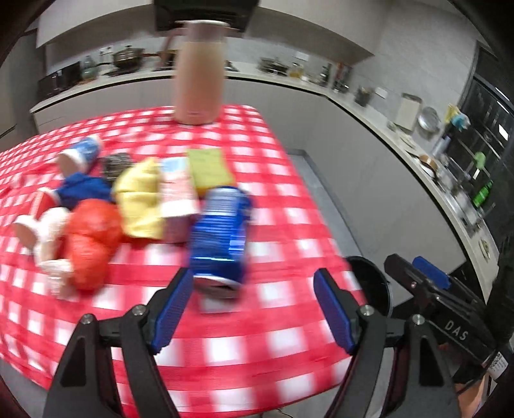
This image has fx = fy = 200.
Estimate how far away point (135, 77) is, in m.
1.064
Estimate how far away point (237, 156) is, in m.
0.367
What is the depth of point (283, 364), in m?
0.159
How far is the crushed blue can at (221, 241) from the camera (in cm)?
18.5
